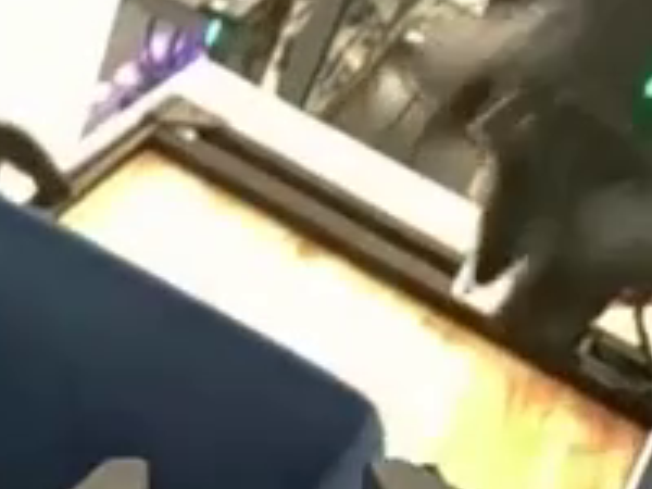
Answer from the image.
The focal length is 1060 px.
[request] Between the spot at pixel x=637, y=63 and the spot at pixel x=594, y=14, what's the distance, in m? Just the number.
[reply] 0.025
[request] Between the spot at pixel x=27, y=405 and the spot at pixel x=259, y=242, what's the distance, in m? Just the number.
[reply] 0.496
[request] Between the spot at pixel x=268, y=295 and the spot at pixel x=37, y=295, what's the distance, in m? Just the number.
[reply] 0.460
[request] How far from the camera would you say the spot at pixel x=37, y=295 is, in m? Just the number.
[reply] 0.361
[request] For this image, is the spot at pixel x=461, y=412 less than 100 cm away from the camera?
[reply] Yes.
